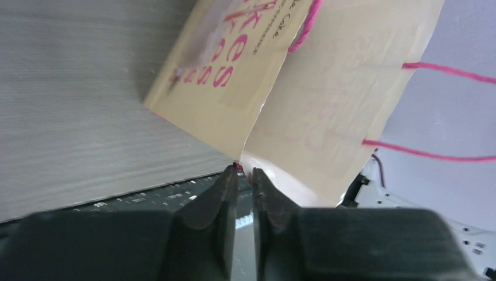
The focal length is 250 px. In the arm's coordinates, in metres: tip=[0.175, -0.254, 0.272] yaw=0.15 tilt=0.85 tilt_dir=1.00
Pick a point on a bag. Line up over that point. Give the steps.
Bag: at (329, 105)
Going straight down, the gripper lands at: (134, 115)
Offset right in the picture ~ 0.137 m
Offset up in the picture ~ 0.025 m
Picture right, in the arm's axes = (cos(yaw), sin(yaw)) = (cos(0.15), sin(0.15)) = (0.989, 0.149)
Picture up, in the arm's axes = (-sin(yaw), cos(yaw)) = (-0.149, 0.989)
Move = offset right * picture right + offset up * picture up = 0.137 * (0.989, 0.149) + 0.025 * (-0.149, 0.989) = (0.132, 0.045) m
New position = tip + move = (0.175, -0.254) + (0.132, 0.045) = (0.307, -0.209) m
Distance to move = sqrt(0.132**2 + 0.045**2) = 0.139 m
Already lined up (within 0.02 m)? 0.139 >= 0.02, so no
